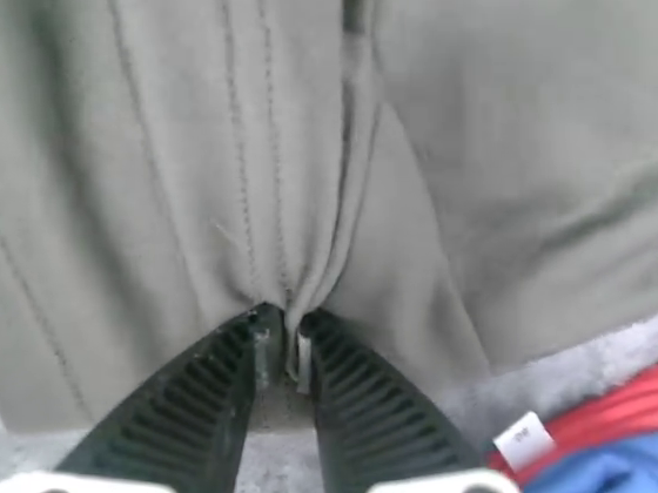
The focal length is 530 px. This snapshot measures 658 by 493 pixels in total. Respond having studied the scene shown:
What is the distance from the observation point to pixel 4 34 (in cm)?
9.9

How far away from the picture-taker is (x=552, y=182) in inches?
5.55

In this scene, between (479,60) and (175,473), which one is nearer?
(175,473)

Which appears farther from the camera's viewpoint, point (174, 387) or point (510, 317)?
point (510, 317)

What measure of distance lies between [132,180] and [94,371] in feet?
0.158

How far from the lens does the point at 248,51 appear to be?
0.111 meters

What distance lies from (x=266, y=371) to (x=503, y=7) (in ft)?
0.347

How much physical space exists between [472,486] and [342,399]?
0.033 meters

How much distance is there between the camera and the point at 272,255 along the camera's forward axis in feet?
0.427

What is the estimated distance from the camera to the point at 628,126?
14.0 centimetres

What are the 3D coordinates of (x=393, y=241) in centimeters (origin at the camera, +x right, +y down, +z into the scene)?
(1.7, -0.1, 13.7)

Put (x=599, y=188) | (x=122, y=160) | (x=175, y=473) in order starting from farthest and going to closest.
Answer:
(x=599, y=188) → (x=122, y=160) → (x=175, y=473)

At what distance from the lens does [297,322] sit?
138 millimetres

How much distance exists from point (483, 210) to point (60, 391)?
4.57 inches

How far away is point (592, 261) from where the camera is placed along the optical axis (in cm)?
14.9

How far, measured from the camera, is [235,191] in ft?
0.403

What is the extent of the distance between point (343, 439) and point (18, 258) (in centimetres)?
7.9

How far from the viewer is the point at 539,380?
0.159 meters

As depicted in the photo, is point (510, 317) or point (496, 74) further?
point (510, 317)

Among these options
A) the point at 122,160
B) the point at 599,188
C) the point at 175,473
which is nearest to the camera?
the point at 175,473

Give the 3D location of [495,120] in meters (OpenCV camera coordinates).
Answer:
(0.041, -0.032, 0.132)

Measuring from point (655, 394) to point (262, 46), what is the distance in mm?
145

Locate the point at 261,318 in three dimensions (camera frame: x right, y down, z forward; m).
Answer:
(-0.017, 0.018, 0.133)
